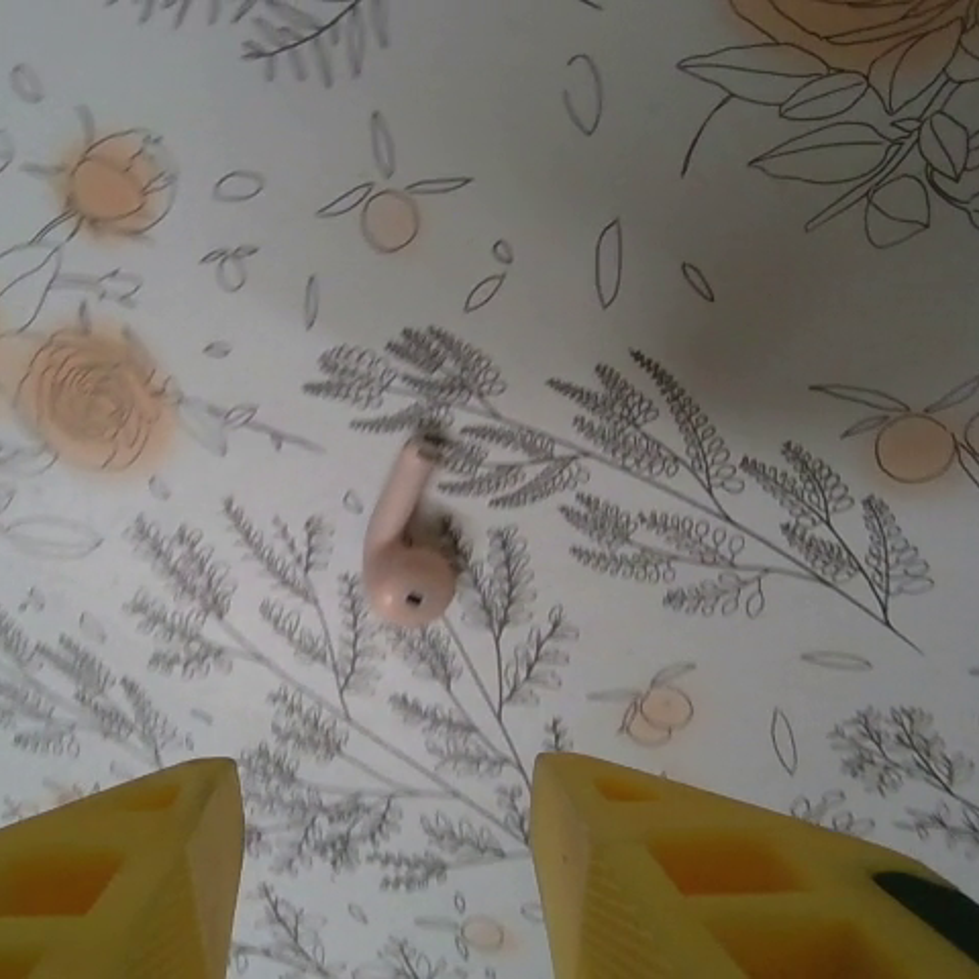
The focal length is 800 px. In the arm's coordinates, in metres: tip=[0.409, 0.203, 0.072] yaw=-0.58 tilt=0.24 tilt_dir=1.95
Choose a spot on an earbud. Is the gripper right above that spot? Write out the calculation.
Earbud: at (408, 580)
Spot straight below the gripper: (436, 609)
Gap right in the image: about -0.005 m
Gap up in the image: about 0.005 m
Image right, in the arm's axes = (cos(yaw), sin(yaw)) = (cos(-0.58), sin(-0.58)) = (0.836, -0.548)
Image up, in the arm's axes = (-sin(yaw), cos(yaw)) = (0.548, 0.836)
Move = gap right * image right + gap up * image up = -0.005 * (0.836, -0.548) + 0.005 * (0.548, 0.836) = (-0.001, 0.007) m
New position = tip + move = (0.409, 0.203) + (-0.001, 0.007) = (0.408, 0.210) m
Distance to move = sqrt((-0.001)^2 + 0.007^2) = 0.007 m
Lined up (within 0.02 m)? 0.007 < 0.02, so yes
